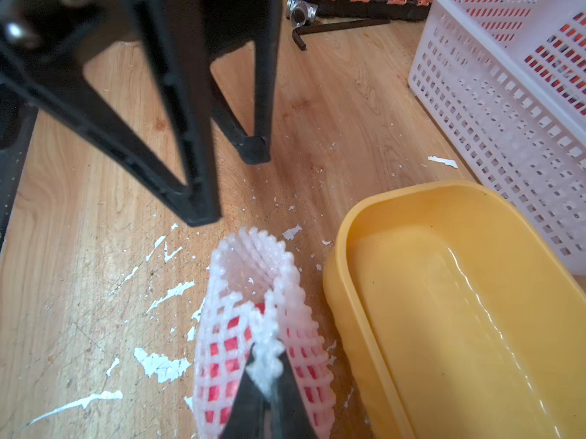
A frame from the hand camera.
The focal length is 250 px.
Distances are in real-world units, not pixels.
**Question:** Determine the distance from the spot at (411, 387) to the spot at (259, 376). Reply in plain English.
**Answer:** Approximately 175 millimeters.

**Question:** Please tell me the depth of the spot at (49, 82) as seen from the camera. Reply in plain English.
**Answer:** 60 millimeters from the camera.

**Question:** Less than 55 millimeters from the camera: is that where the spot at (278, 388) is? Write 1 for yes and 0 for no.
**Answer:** 0

